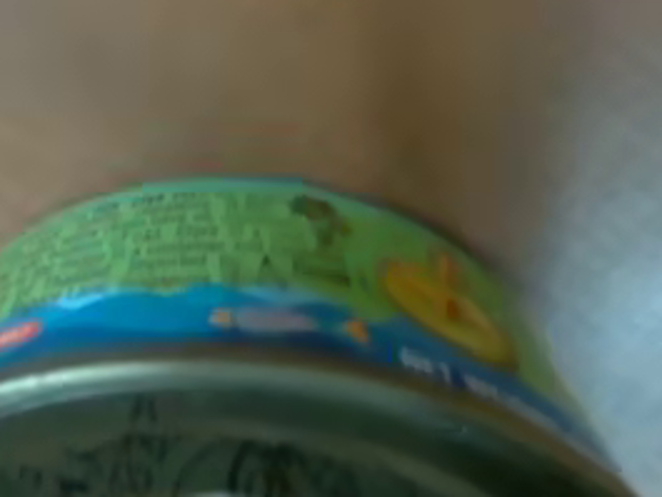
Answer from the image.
Query: How far back from the lens is the surface at (540, 221)?
Result: 0.077 meters
Query: Please verify whether the lens is less than 0.13 meters from the surface at (321, 111).
Result: yes
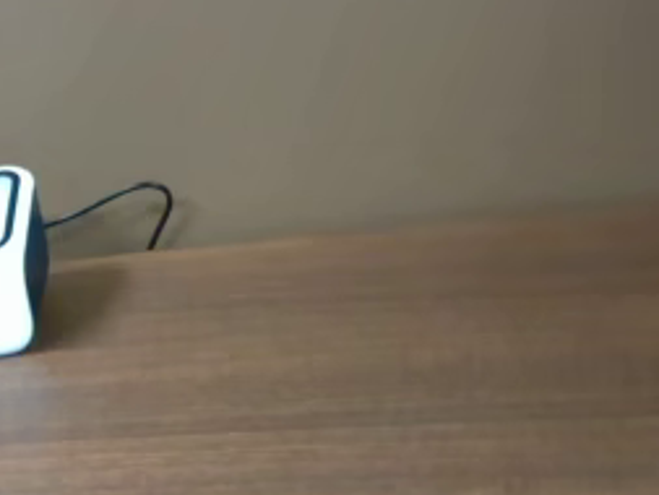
Query: How far back from the lens is the surface at (266, 214)?
Result: 0.642 meters
Query: Please verify whether the lens is less than 1.3 meters from the surface at (634, 162).
Result: yes
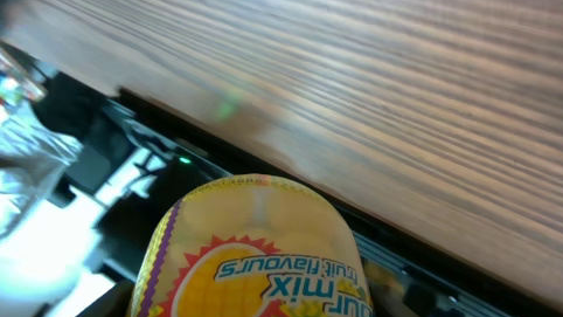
Query: How far back from the lens is the pack at (258, 289)?
Result: 0.068 meters
Query: Please verify whether the lens is less than 1.2 meters from the surface at (13, 78).
Result: no
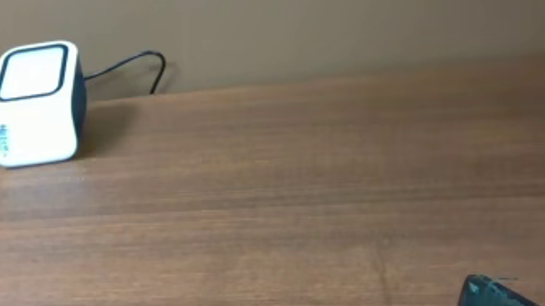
Query: How far back from the lens is the surface at (511, 133)?
Result: 0.496 meters
Query: Please verify whether the lens is less than 0.34 meters from the surface at (355, 118).
Result: no
